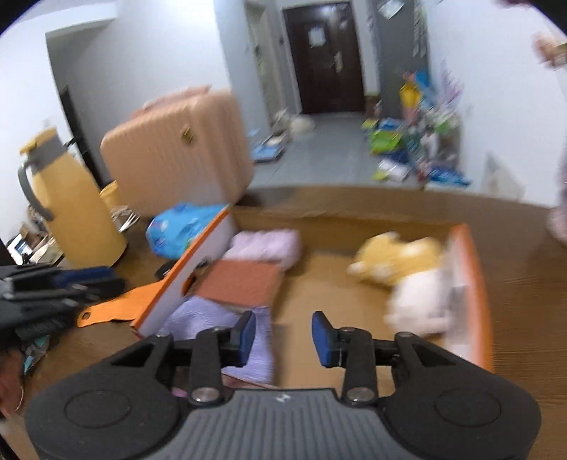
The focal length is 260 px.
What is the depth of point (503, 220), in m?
0.353
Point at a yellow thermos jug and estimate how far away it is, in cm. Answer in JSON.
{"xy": [63, 192], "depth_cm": 33.1}
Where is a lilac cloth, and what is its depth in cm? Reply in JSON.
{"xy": [280, 246], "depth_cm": 33.9}
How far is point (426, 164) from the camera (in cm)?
167.1
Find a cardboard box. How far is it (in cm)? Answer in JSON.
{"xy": [319, 283], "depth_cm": 33.0}
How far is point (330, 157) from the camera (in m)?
2.546
